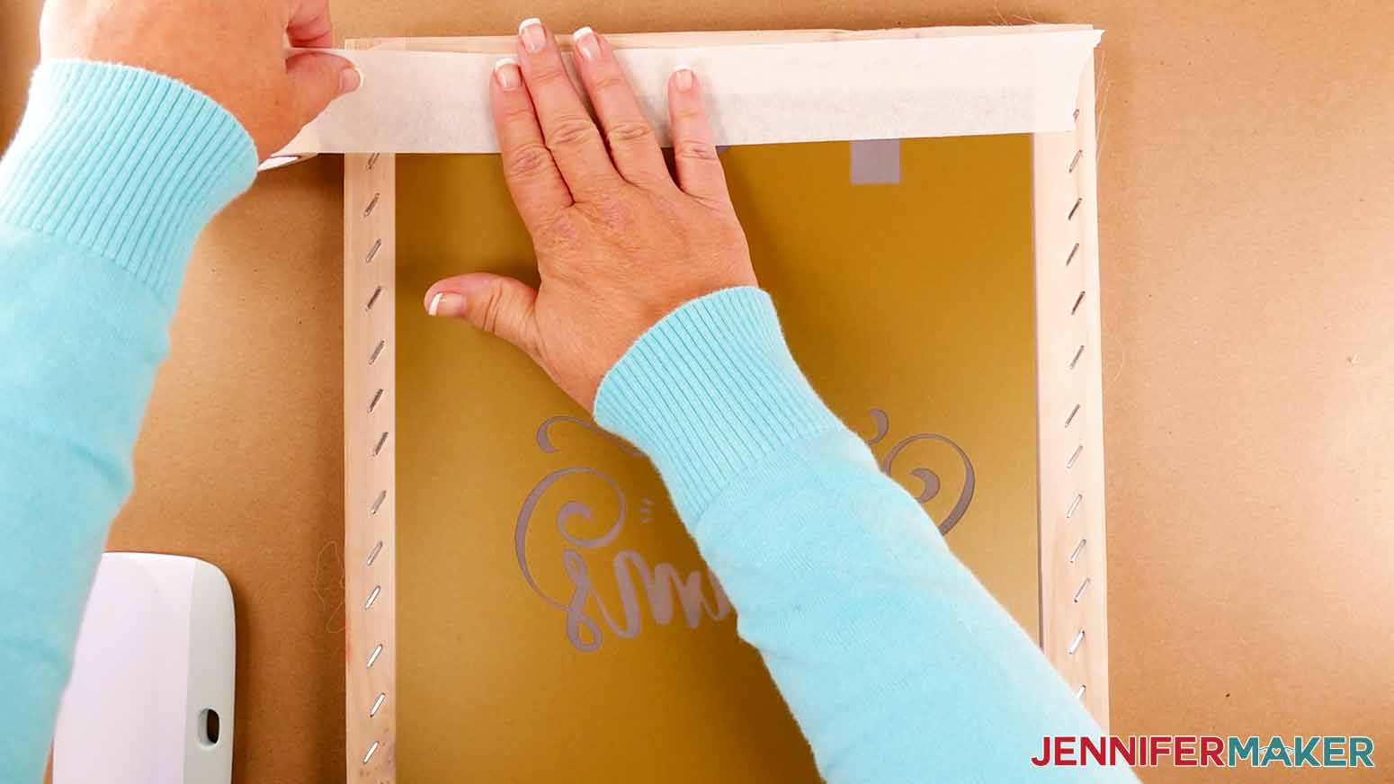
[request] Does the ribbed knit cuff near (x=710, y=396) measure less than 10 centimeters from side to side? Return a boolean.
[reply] True
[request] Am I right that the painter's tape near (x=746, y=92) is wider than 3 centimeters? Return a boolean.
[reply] True
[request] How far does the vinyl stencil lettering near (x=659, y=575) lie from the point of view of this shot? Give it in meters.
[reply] 0.532 meters
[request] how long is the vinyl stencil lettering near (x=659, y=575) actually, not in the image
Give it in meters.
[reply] 0.235 meters
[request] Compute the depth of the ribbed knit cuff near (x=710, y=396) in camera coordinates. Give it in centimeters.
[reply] 44.9 centimeters
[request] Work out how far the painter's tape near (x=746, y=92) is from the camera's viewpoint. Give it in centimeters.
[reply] 52.7 centimeters
